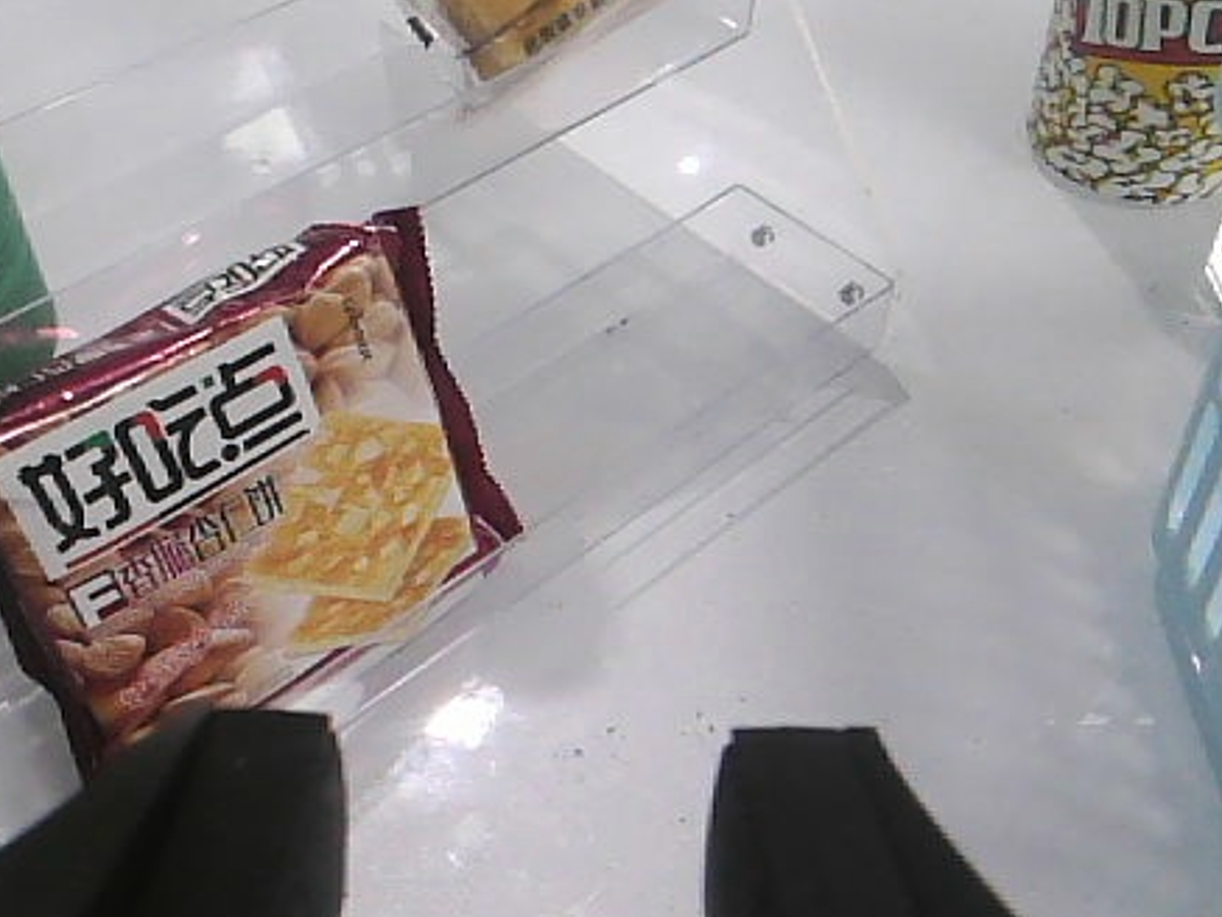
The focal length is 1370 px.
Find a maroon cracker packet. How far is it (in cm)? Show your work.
Position in the image: (233, 493)
Edges: (4, 616), (454, 378)
Apparent size = sqrt((454 - 4)^2 + (616 - 378)^2) = 509 px
Physical size ≈ 13.8 cm
Depth = focal length * physical size / apparent size = 1370 * 13.8 / 509 = 37.1 cm
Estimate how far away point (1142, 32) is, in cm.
51.1
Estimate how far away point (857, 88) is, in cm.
62.6
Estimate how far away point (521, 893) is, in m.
0.379
